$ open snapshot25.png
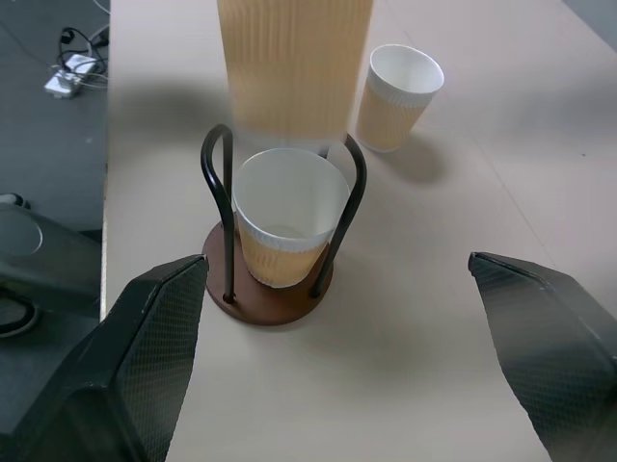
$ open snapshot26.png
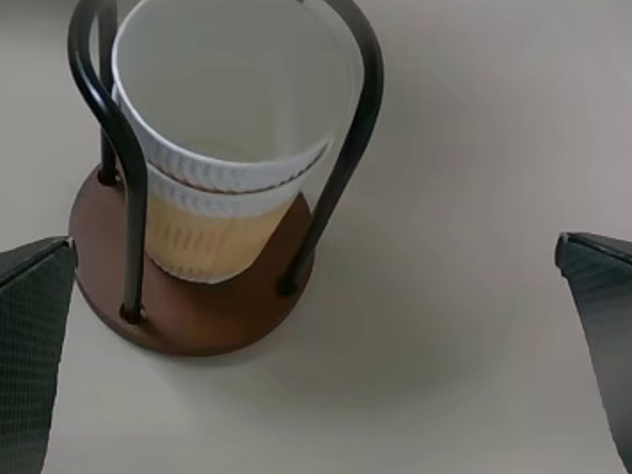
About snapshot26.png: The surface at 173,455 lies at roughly 263 mm from the camera.
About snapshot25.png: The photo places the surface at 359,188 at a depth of 201 mm.
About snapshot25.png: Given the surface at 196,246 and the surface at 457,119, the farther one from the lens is the surface at 457,119.
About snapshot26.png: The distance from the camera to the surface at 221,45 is 211 mm.
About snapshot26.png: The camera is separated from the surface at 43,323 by 87 mm.
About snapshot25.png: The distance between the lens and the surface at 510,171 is 425 mm.
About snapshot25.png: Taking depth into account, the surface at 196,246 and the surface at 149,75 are 223 mm apart.
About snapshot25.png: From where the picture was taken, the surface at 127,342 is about 62 mm away.
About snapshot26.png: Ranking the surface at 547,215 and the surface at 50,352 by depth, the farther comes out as the surface at 547,215.
